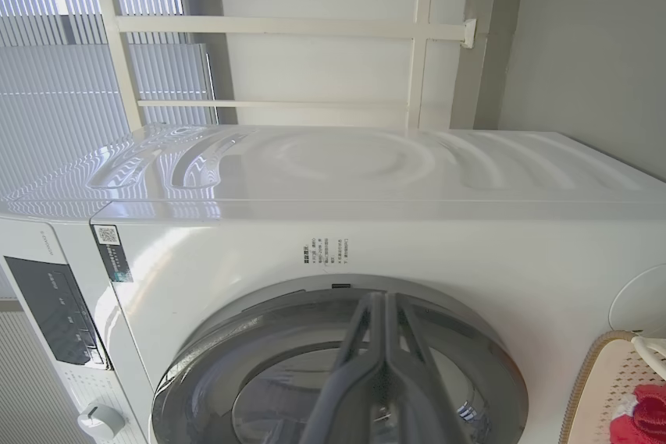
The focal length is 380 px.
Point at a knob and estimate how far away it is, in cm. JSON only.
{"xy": [100, 420], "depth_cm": 48.7}
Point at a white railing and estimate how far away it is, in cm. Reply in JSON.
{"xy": [419, 30], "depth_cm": 93.9}
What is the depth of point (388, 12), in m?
0.956
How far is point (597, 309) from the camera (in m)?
0.435
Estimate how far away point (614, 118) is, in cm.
58.3
